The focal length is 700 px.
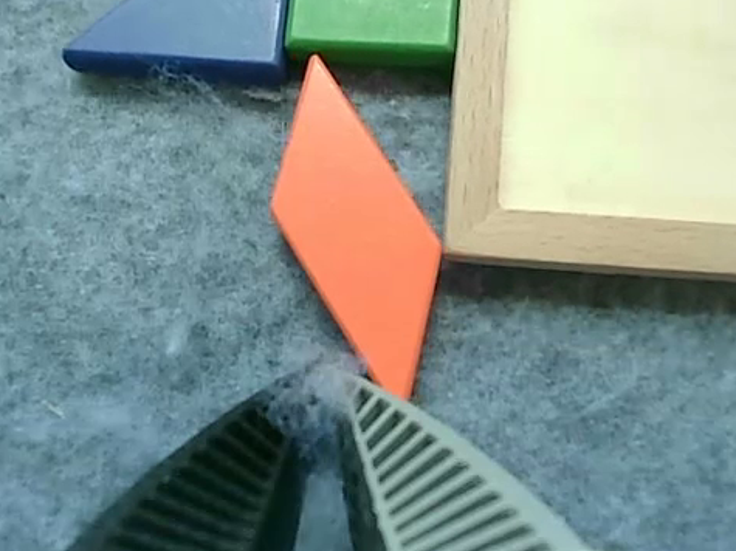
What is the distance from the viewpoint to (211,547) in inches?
3.48

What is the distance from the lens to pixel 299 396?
0.12 m

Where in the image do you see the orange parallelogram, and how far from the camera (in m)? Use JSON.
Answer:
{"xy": [360, 263], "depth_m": 0.131}

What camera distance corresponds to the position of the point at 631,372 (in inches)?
5.29

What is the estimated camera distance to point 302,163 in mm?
135

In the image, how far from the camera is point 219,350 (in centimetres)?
14.0

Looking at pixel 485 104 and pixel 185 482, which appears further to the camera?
pixel 485 104

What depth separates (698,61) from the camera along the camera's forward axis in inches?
5.46

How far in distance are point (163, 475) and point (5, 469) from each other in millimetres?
60

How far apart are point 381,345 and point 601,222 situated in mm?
48

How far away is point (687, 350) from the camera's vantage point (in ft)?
0.44

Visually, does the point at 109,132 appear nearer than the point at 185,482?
No

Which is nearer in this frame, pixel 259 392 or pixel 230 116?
pixel 259 392

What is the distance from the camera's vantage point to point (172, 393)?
5.46 inches

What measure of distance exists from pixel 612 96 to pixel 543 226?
0.03 m

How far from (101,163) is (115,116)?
11 millimetres

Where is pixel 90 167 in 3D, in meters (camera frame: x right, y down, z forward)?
(-0.058, -0.023, 0.148)

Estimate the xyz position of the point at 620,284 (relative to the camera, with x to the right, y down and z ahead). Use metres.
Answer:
(0.049, 0.002, 0.137)
